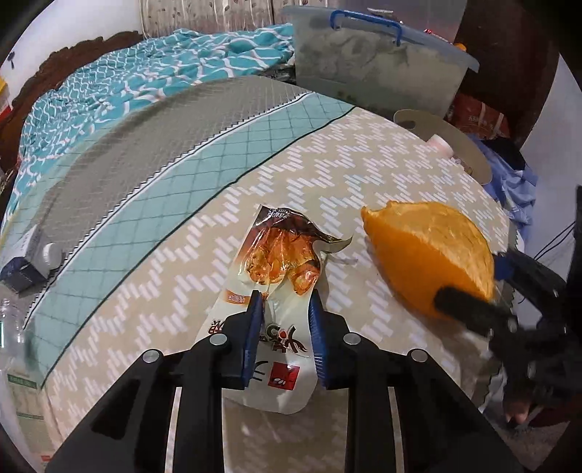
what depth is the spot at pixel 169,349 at approx. 12.1 centimeters
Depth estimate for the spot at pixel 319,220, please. approx. 17.3 centimeters
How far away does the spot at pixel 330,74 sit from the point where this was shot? approx. 41.7 centimeters
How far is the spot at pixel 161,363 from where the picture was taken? approx. 6.3 centimeters
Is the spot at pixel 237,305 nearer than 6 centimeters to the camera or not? no
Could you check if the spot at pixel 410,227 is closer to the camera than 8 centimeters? no
